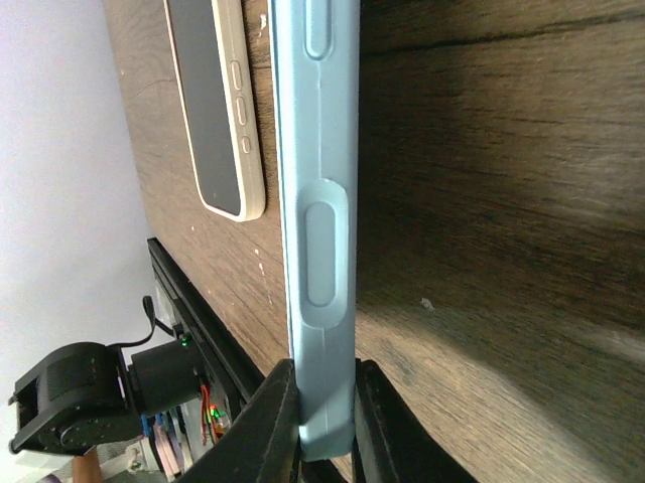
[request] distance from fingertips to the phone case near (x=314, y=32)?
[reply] That's about 75 mm.
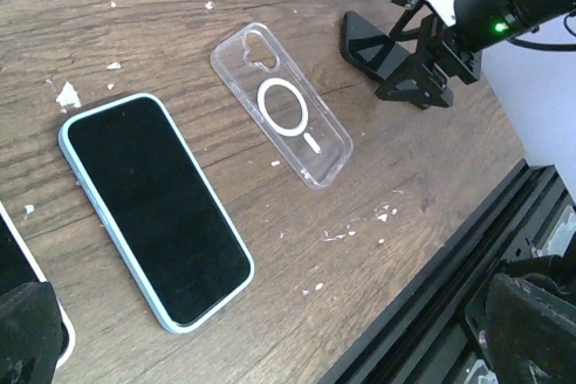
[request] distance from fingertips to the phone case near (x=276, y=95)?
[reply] That's about 329 mm.
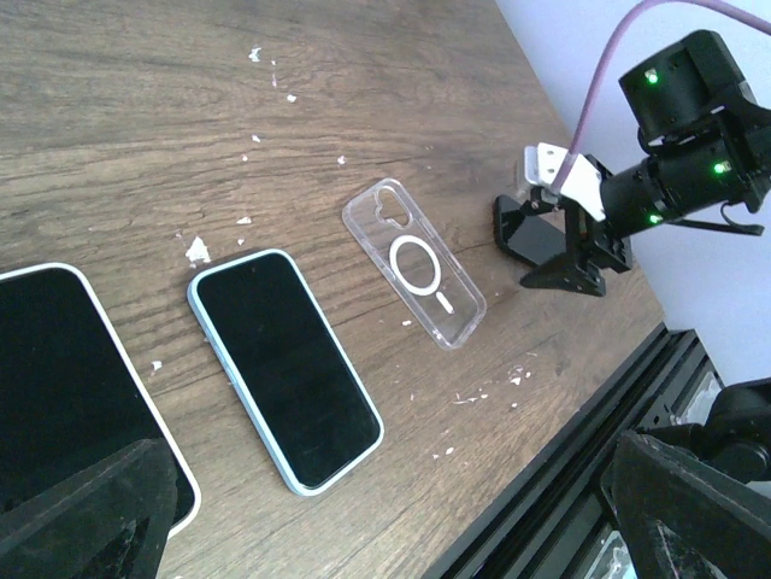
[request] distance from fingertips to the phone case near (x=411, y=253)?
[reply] That's about 331 mm.
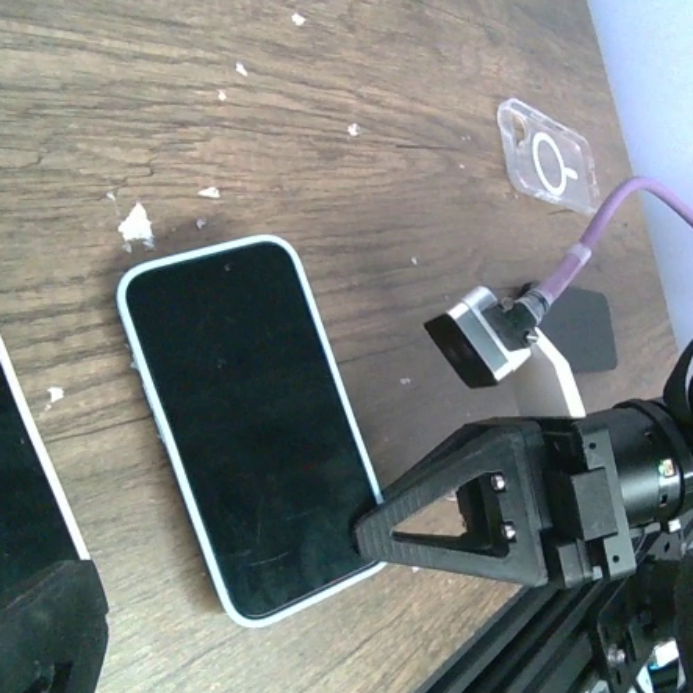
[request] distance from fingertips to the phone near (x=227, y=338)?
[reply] That's about 173 mm.
